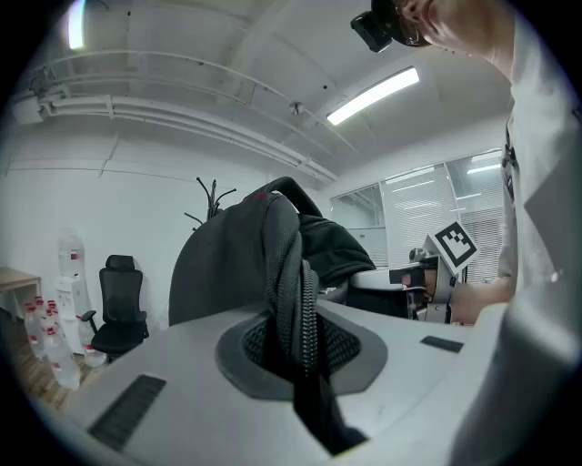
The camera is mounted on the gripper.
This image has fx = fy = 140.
I want to know how far the spot at pixel (329, 187) is from the camera.
A: 2.84m
B: 4.29m
Answer: A
The spot at pixel (203, 217) further away than the spot at pixel (395, 272)?
A: No
B: Yes
Answer: B
Depth estimate for the spot at pixel (302, 164), please.
A: 1.29m
B: 0.78m
C: 0.47m
D: 2.14m
Answer: D
Who's closer to the camera, the spot at pixel (396, 152) or the spot at pixel (347, 128)?
A: the spot at pixel (347, 128)
B: the spot at pixel (396, 152)
Answer: B
